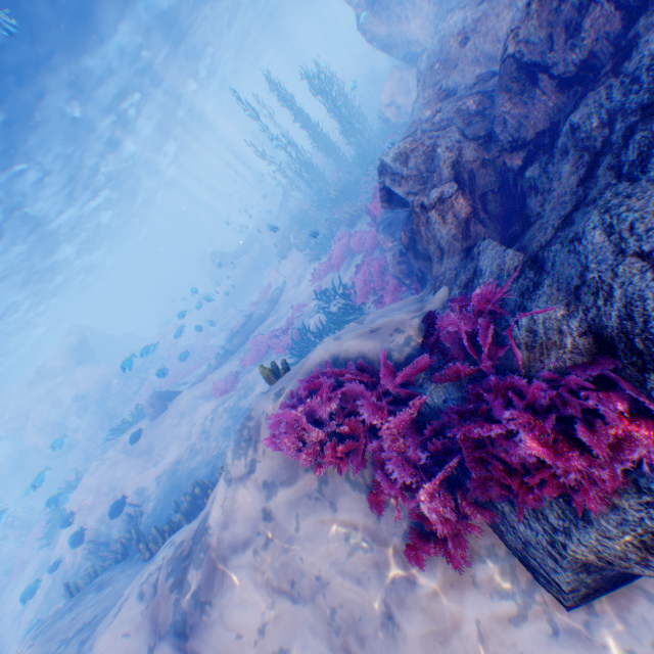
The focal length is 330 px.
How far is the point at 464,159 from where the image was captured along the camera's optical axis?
5.36 m

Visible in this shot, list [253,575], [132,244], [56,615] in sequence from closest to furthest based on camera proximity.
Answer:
[253,575] < [56,615] < [132,244]

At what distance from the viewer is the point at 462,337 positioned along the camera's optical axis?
3422 mm

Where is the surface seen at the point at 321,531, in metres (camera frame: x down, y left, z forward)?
(2.54, 0.07, 4.05)

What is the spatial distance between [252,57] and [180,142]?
45.0ft

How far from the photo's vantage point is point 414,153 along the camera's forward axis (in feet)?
18.7

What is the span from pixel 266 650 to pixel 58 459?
118ft

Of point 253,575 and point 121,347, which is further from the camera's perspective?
point 121,347

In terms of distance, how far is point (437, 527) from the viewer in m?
3.19

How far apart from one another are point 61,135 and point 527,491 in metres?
21.8

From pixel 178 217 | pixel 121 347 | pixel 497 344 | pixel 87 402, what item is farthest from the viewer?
pixel 178 217

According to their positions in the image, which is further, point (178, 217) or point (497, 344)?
point (178, 217)

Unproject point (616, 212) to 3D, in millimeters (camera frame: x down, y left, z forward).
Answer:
(-937, -2362, 2666)

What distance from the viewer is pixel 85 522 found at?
13.3m

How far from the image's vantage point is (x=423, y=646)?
334 centimetres

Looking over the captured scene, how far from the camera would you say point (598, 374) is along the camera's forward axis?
254 centimetres

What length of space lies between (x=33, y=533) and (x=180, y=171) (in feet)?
150

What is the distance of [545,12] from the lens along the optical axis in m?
4.24

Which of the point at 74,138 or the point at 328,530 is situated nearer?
the point at 328,530

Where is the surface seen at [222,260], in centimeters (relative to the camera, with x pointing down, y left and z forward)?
(-635, 993, 3102)

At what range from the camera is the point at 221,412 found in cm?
1336

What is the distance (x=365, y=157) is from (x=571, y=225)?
59.3 ft

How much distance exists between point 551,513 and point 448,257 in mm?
3695
